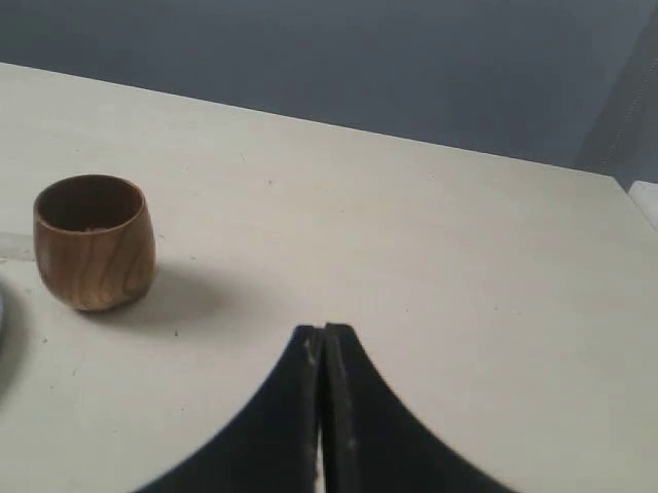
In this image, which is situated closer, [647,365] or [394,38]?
[647,365]

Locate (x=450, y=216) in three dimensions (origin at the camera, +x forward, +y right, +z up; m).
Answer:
(0.543, 0.132, 0.009)

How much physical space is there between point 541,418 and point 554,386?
3.5cm

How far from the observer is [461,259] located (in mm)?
482

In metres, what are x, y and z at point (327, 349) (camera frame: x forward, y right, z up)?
(0.101, 0.000, -0.025)

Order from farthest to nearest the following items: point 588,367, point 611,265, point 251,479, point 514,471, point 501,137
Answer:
point 501,137 > point 611,265 > point 588,367 > point 514,471 > point 251,479

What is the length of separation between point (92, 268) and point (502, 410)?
28.4 cm

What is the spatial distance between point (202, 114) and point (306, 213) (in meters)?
0.24

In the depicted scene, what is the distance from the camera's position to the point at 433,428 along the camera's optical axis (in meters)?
0.33

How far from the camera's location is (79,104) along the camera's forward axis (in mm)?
614

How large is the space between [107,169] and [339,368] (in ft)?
1.56

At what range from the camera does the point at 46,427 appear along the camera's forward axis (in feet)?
0.94

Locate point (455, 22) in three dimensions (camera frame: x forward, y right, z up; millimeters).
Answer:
(841, 211, 334)

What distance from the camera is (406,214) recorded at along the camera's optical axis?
0.53 m

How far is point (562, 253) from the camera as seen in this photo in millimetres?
519

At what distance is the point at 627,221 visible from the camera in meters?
0.60

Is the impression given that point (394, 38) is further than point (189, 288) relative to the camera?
Yes

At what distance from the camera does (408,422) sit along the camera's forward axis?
0.08 meters

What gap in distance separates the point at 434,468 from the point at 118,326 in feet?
1.08

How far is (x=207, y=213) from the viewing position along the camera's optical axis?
47.5 centimetres

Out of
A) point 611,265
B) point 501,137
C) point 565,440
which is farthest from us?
point 501,137

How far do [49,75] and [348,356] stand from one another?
2.329 feet
